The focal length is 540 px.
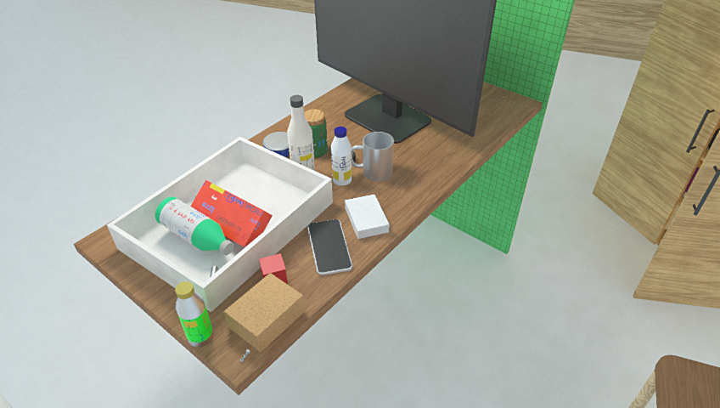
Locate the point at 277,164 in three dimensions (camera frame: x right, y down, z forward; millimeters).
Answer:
(-207, -99, 1351)

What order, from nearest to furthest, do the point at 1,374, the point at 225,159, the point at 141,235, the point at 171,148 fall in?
the point at 141,235 → the point at 225,159 → the point at 1,374 → the point at 171,148

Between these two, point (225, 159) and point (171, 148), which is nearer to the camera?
point (225, 159)

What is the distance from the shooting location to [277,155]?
1336mm

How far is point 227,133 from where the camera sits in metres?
2.731

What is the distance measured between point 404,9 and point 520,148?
693 mm

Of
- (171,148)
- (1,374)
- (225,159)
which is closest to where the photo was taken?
(225,159)

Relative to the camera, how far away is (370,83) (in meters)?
1.565

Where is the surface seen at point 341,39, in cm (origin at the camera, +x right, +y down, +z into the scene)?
(-5.3, -47.6, 156.2)

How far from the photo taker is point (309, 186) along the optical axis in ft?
4.340

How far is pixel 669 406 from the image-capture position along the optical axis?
3.782ft

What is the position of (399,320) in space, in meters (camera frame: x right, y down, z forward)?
(0.137, 0.403, 1.877)

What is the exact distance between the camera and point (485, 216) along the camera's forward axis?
81.52 inches

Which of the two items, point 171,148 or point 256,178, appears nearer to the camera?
point 256,178

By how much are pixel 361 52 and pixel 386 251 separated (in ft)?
2.045

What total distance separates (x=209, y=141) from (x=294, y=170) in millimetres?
1493

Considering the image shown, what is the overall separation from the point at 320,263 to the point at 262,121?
5.857 ft

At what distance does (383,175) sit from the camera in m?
1.366

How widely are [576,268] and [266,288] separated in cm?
141.8

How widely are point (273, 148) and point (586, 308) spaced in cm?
124.8

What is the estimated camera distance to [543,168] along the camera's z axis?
2.502 meters

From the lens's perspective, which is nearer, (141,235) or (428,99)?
(141,235)

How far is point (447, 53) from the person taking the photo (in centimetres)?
131.0
